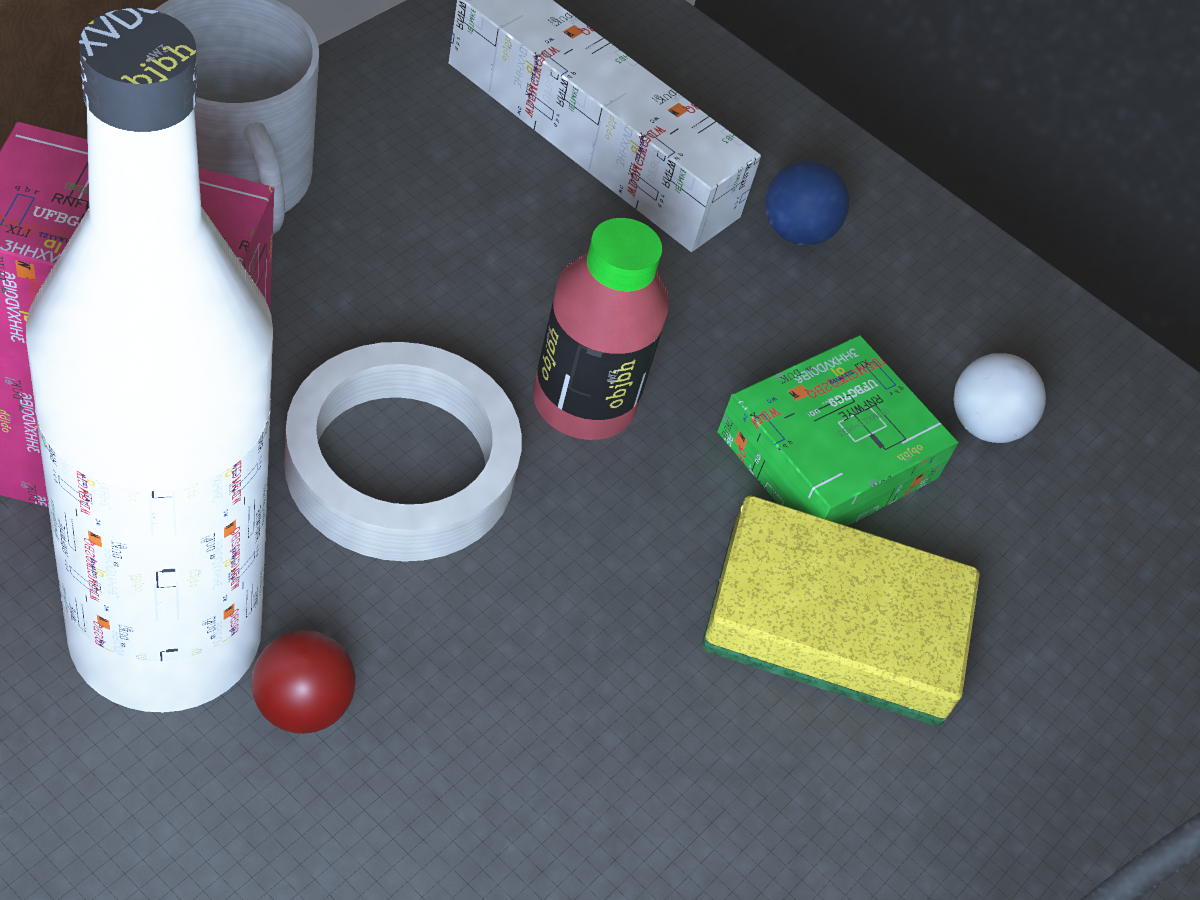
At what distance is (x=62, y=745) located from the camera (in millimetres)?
653

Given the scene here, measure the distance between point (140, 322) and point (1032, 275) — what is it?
21.35 inches

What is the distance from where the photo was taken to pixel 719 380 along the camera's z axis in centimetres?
82.2

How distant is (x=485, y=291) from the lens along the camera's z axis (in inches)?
32.66

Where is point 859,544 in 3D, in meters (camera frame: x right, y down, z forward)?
(0.113, 0.041, 0.745)

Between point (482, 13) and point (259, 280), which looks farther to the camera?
point (482, 13)

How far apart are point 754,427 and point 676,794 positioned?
0.177 metres

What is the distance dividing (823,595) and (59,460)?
32.4 centimetres

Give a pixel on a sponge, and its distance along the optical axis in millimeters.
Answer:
(844, 611), 722 millimeters

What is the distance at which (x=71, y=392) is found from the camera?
521 mm

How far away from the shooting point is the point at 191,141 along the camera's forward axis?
0.476 metres

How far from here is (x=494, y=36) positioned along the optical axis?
0.884m

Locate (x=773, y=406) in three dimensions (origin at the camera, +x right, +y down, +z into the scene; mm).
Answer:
(79, -20, 778)

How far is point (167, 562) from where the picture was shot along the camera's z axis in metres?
0.585

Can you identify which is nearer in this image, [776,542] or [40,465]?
[40,465]

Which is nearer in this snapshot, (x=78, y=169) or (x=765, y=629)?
(x=78, y=169)

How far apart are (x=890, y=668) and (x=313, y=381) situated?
0.905 feet

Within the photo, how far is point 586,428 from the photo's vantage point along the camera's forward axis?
78.0cm
